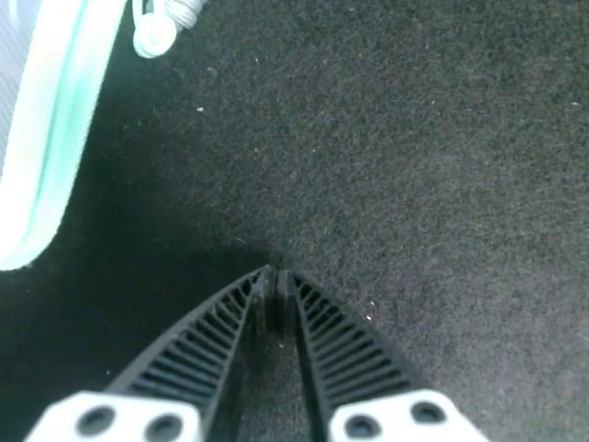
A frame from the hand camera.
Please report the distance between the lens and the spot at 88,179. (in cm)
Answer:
15.7 cm.
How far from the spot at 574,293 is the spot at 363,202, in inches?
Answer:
3.3 in.
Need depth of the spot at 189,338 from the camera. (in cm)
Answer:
10.2 cm.
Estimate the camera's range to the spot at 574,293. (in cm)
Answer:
15.2 cm.
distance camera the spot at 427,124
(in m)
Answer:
0.157 m.
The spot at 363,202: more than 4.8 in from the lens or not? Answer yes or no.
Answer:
Yes.
